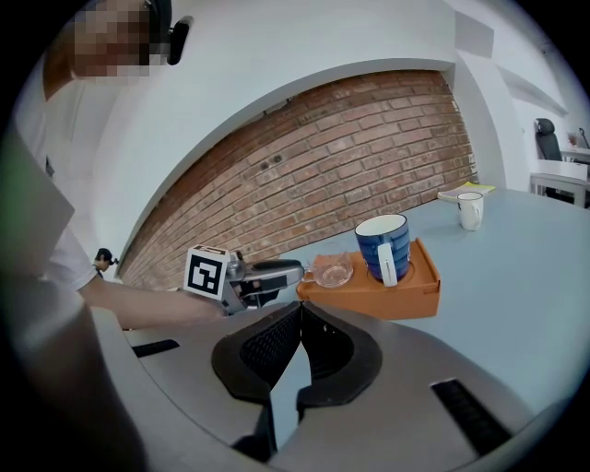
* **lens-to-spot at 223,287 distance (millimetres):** 179
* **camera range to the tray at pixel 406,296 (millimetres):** 166
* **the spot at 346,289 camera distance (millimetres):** 220
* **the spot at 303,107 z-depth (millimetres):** 487
